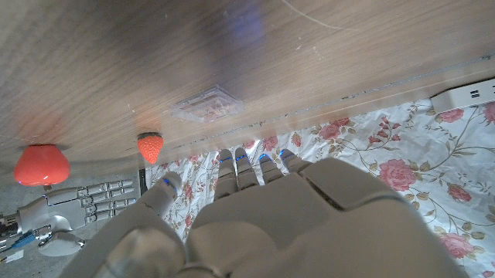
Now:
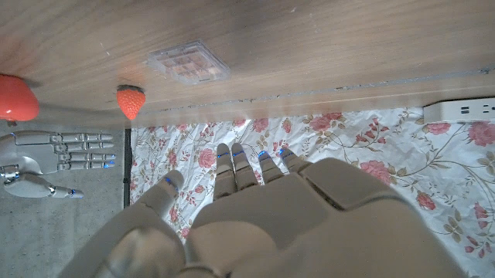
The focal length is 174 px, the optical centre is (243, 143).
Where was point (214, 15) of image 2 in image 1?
[229, 64]
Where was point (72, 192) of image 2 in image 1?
hidden
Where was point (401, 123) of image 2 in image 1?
[411, 118]
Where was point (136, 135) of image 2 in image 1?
[150, 174]
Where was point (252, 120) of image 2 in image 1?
[261, 140]
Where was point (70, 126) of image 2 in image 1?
[90, 176]
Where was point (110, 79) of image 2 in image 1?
[132, 130]
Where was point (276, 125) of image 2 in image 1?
[286, 141]
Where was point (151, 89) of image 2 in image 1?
[168, 131]
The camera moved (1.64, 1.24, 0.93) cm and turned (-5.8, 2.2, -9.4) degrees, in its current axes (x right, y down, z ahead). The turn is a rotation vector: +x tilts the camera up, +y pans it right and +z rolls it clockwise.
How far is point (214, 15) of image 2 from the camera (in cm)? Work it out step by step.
Same point in image 1: (229, 64)
Lens distortion: small, but non-square pixels can throw off triangulation
Depth ≈ 13.7 cm
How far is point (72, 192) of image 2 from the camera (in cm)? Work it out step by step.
Same point in image 1: hidden, so can't triangulate
Depth ≈ 42.0 cm
